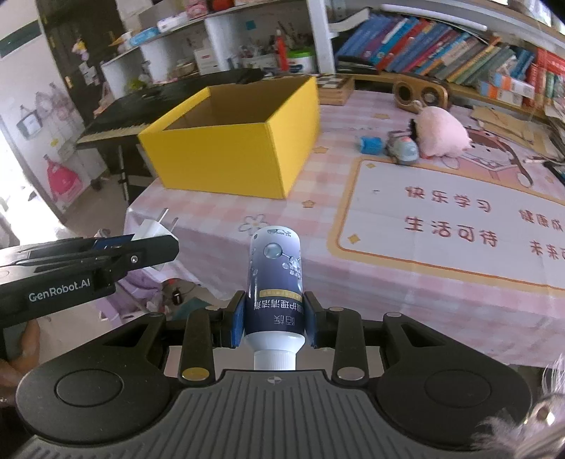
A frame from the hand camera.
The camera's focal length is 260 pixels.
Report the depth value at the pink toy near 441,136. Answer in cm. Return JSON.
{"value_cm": 32.8}
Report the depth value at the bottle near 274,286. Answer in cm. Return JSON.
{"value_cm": 12.8}
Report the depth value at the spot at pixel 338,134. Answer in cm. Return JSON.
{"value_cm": 47.1}
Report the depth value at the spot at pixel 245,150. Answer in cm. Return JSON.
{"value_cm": 32.1}
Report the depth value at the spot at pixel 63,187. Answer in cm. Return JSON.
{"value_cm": 183.6}
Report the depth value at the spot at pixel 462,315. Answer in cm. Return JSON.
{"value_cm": 23.1}
